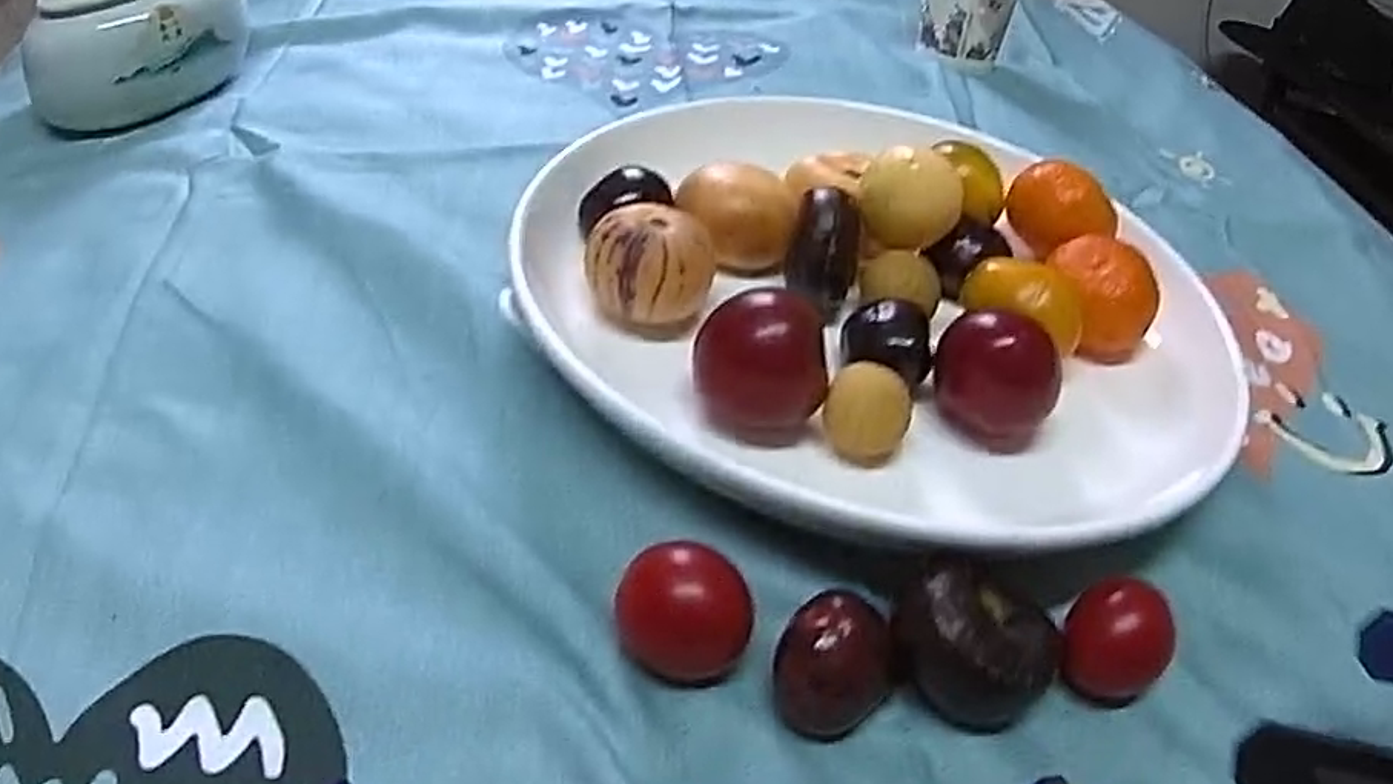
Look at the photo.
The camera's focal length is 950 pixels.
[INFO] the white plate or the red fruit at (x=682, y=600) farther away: white plate
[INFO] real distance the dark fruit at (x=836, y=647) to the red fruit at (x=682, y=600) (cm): 3.6
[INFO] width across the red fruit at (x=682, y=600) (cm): 3.1
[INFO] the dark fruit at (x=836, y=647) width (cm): 2.7
